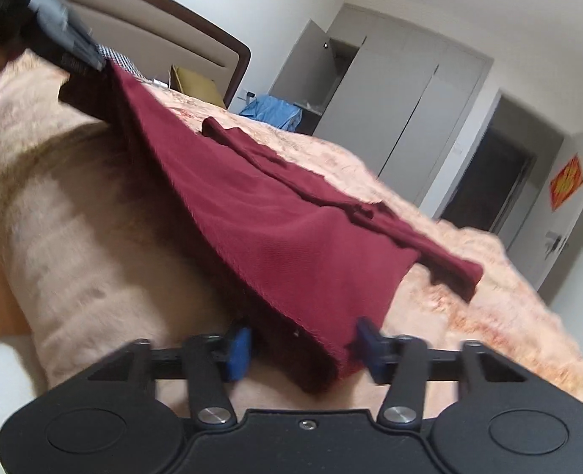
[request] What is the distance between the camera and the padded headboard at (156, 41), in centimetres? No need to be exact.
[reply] ~151 centimetres.
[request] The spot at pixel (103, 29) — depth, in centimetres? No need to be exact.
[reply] ~119 centimetres.
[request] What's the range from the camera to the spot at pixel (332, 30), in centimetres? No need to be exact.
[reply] ~305 centimetres.
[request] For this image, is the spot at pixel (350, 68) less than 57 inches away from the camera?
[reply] No.
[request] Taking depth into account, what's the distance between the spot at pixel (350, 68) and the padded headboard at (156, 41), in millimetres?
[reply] ~2153 millimetres.
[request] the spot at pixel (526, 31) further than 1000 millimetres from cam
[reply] Yes.
